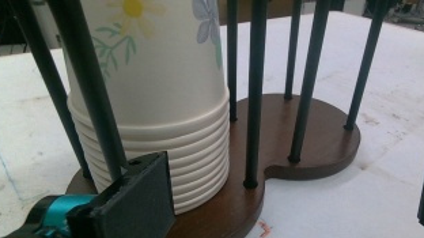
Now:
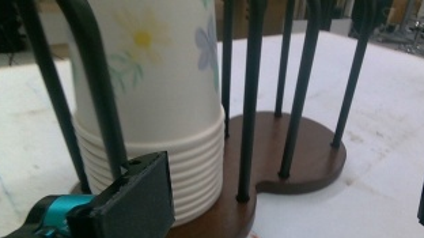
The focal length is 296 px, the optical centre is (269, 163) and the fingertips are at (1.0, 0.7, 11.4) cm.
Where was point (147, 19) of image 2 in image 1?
out of view
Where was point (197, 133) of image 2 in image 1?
[200, 115]
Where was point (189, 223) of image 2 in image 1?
[194, 210]
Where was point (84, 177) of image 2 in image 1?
[85, 164]
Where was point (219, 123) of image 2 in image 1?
[223, 103]
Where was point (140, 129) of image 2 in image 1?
[137, 110]
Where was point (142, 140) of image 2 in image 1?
[139, 122]
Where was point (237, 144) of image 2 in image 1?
[243, 128]
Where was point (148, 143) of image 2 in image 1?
[147, 125]
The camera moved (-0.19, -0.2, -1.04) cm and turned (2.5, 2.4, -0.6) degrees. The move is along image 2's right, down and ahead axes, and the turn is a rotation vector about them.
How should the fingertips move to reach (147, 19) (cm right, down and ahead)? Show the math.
Same point in image 1: out of view, so can't triangulate
Depth ≈ 10.4 cm
Right of the camera = (x - centre x) · depth / focal length = (147 - 269) · 10.4 / 296 = -4.3 cm
Down from the camera = (y - centre y) · depth / focal length = (19 - 163) · 10.4 / 296 = -5.1 cm
Offset = (right, down, depth) - fingertips = (-4.3, -5.1, 10.4) - (1.0, 0.7, 11.4) = (-5.3, -5.8, -1.0) cm
If I closed now, would that point be between the fingertips? no
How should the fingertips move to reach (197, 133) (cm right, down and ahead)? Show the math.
Same point in image 1: (200, 115)
Lens distortion: small
Corrected for the turn = (200, 115) rotated by (-2.5, -2.4, 0.6) degrees = (188, 127)
Disparity in x = 188 - 197 = -9 px, too small to triangulate
Depth ≈ 13.9 cm
Right of the camera = (x - centre x) · depth / focal length = (197 - 269) · 13.9 / 296 = -3.4 cm
Down from the camera = (y - centre y) · depth / focal length = (133 - 163) · 13.9 / 296 = -1.4 cm
Offset = (right, down, depth) - fingertips = (-3.4, -1.4, 13.9) - (1.0, 0.7, 11.4) = (-4.4, -2.1, 2.5) cm
If I closed now, would that point be between the fingertips? no
